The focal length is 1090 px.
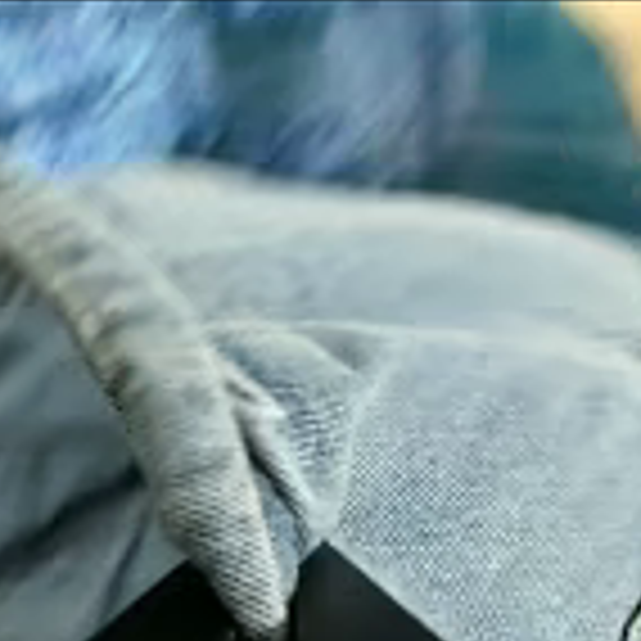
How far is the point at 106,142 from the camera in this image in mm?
334

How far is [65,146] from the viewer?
1.069 ft

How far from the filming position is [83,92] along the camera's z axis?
32.8cm

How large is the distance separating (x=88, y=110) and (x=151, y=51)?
28 mm

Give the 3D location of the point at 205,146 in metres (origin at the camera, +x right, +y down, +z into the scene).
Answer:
(-0.037, -0.056, 0.354)

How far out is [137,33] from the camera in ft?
1.10

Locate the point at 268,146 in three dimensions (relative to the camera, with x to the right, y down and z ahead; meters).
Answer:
(-0.017, -0.058, 0.366)

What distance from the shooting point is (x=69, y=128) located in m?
0.33

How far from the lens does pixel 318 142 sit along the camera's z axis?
0.38 metres

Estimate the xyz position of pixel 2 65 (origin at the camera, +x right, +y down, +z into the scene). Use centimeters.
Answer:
(-9.2, -7.4, 31.3)

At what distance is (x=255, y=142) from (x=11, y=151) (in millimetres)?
84

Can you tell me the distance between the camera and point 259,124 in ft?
1.19

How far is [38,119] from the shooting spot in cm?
32.1

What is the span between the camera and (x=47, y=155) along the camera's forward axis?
1.059 feet
